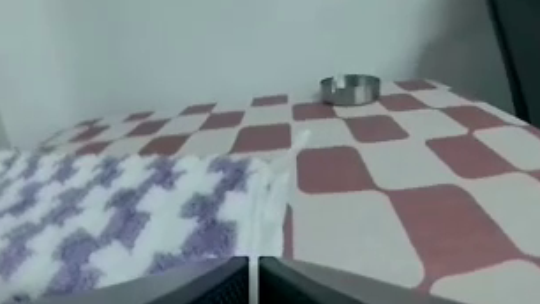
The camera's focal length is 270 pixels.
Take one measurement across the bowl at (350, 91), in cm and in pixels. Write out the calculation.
Real size ≈ 9.3 cm
Edges: (320, 90), (378, 90)
Apparent size = 378 − 320 = 58 px
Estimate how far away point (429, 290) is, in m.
0.110
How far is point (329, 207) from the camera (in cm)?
19.1
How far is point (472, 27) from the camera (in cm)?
47.2
